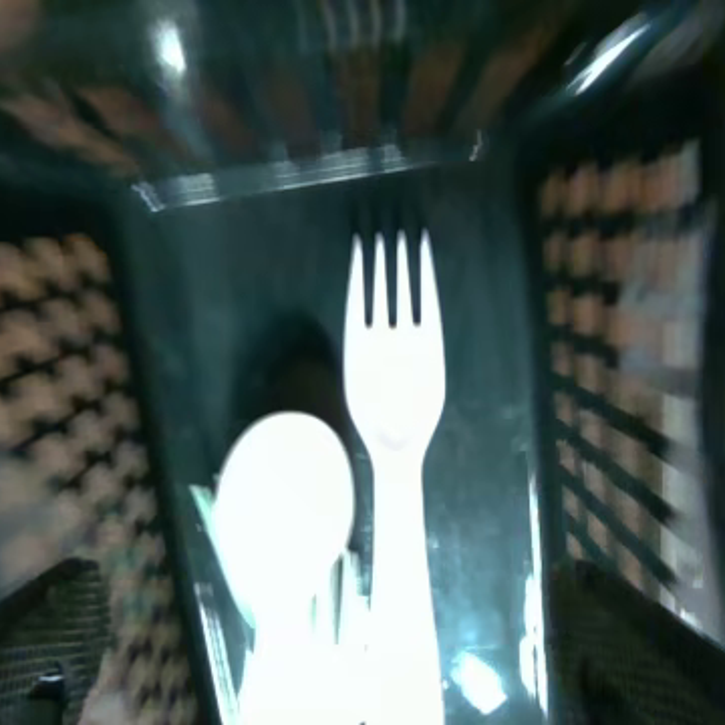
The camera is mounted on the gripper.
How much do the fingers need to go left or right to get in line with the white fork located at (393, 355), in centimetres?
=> Best guess: 2 cm to the right.
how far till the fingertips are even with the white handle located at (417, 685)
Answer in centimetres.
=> 6 cm from the fingertips.
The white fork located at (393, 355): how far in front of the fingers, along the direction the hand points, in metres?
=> Roughly 0.08 m.
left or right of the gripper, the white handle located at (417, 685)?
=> Right for the white handle located at (417, 685).
